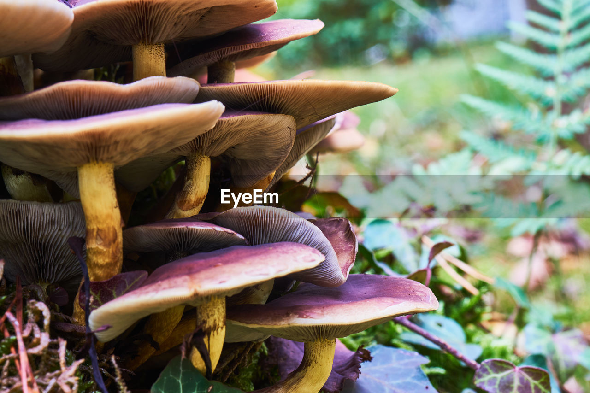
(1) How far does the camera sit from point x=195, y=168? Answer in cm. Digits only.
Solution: 17
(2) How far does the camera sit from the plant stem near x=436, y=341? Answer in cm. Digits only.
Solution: 22
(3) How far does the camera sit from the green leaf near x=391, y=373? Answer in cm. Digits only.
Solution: 20
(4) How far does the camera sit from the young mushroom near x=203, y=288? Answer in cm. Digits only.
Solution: 13
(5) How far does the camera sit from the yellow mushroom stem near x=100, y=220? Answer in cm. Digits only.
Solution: 15
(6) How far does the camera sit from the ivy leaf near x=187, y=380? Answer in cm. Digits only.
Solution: 15
